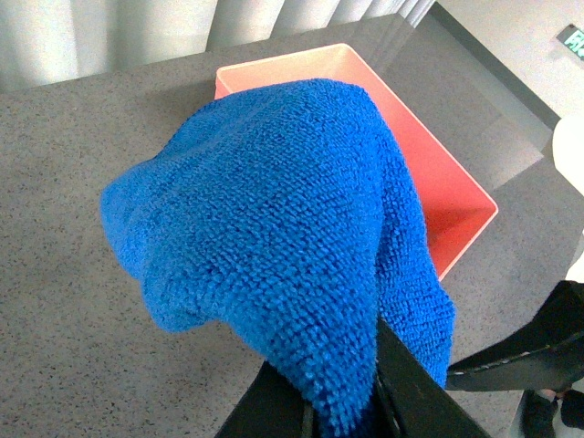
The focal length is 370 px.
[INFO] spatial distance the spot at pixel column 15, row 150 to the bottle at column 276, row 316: no bottle in view
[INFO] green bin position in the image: not visible
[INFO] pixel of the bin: column 438, row 174
